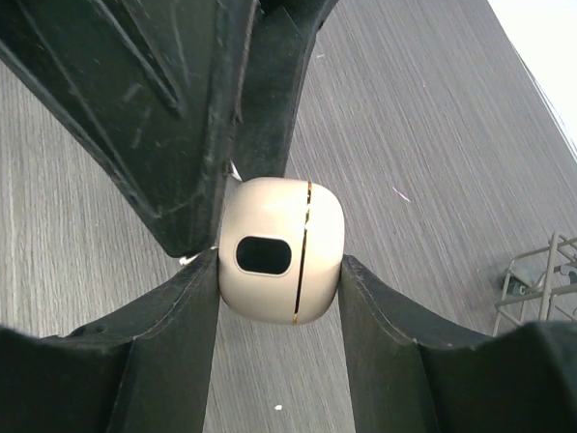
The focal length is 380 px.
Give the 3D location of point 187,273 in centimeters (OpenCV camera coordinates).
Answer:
(-3.1, 1.8, 11.8)

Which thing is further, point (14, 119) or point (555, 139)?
point (555, 139)

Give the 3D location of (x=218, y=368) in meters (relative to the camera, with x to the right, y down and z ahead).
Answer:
(-0.050, 0.110, 0.272)

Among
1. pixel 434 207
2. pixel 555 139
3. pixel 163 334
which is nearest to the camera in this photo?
pixel 163 334

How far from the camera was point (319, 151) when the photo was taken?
0.38 metres

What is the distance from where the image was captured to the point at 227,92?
0.273 ft

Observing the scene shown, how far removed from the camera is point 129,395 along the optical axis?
6.0 cm

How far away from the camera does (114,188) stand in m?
0.29

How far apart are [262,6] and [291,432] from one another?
270mm

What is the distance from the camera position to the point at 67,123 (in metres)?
0.09

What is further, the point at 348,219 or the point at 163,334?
the point at 348,219

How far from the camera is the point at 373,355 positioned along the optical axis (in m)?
0.08

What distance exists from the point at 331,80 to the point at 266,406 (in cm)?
33.5

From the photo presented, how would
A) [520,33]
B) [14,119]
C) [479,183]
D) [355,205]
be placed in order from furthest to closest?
1. [520,33]
2. [479,183]
3. [355,205]
4. [14,119]

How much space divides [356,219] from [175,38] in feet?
0.99

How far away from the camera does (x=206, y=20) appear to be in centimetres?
7.8

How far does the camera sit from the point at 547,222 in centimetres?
46.2

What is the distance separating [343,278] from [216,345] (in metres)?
0.18

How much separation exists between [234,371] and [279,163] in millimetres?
175

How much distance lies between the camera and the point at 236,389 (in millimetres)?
270

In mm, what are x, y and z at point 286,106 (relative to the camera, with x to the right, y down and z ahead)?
(-1, -48, 165)

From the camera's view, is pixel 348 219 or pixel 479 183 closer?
pixel 348 219

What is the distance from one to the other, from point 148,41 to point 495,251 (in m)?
0.43
